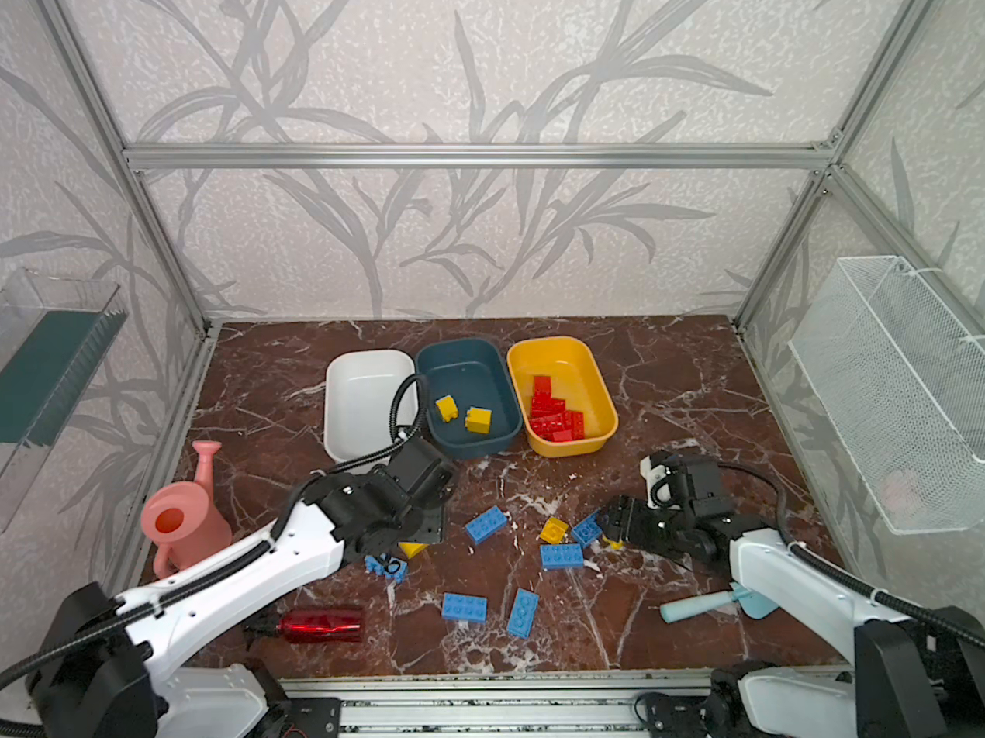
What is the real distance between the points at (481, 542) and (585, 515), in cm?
18.0
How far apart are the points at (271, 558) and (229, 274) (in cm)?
82.9
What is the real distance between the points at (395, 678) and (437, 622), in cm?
9.5
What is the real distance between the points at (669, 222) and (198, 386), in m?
0.981
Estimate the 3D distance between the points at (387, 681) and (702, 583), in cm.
49.3
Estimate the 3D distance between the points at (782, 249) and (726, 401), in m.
0.312
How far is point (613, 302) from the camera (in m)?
1.247
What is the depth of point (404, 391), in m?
0.720
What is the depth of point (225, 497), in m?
0.970
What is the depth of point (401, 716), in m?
0.773
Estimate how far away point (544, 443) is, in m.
0.967
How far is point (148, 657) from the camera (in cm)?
41.0
